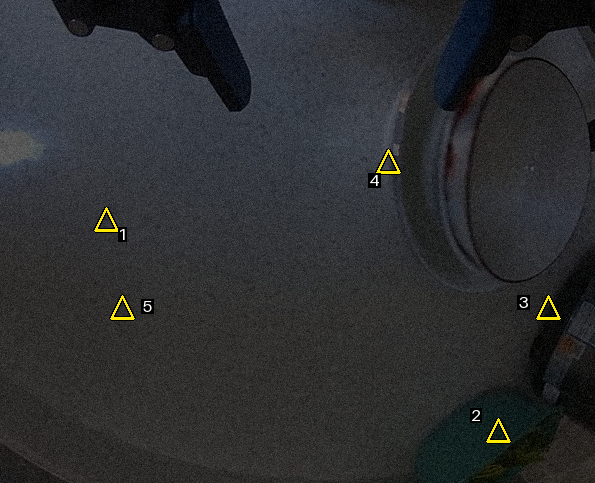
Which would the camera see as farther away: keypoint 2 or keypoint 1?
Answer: keypoint 2
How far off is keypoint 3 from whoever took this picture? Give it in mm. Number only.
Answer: 307
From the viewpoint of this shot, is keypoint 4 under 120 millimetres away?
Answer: no
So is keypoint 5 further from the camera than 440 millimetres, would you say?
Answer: no
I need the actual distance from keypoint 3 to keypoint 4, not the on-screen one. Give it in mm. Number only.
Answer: 315
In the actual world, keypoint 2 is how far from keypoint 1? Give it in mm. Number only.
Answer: 383
